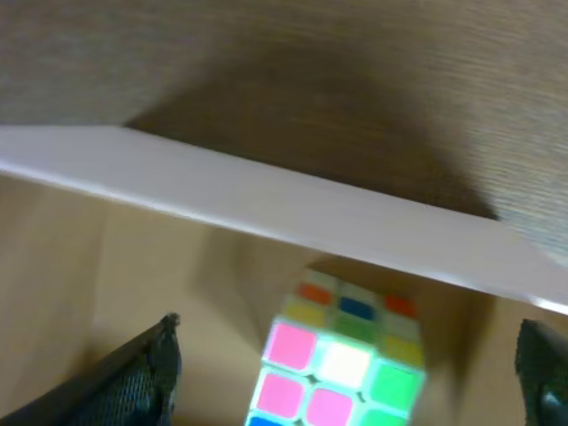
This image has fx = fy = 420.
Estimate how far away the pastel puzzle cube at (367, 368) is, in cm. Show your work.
Actual span: about 5.6 cm
Opposite edges: (267, 345), (424, 382)
Span in the image = sqrt((424 - 267)^2 + (382 - 345)^2) = 161 px
Distance = focal length * actual span / span in the image = 420 * 5.6 / 161 = 14.6 cm
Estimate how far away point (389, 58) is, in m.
0.185
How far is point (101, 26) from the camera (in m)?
0.192
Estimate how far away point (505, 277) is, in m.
0.107
